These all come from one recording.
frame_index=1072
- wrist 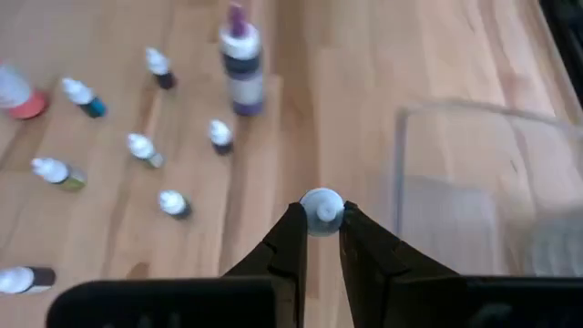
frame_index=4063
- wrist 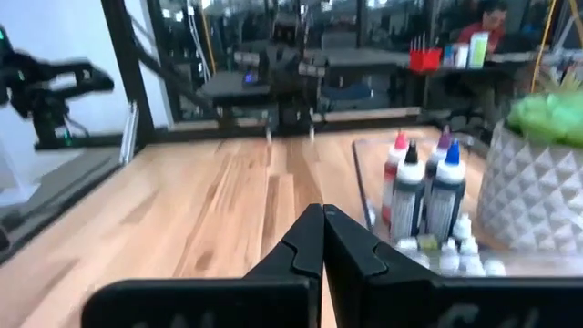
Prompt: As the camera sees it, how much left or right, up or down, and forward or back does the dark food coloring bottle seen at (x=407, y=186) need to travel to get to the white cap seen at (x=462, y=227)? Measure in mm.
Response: Right 57 mm, down 44 mm and back 11 mm

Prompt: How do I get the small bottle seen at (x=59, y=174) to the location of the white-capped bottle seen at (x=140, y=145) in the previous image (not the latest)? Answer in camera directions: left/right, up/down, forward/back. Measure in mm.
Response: Right 64 mm, up 24 mm and forward 5 mm

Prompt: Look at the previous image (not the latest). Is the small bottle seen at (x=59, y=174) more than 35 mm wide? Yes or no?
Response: No

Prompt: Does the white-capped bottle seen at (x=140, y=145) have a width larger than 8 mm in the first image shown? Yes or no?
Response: Yes

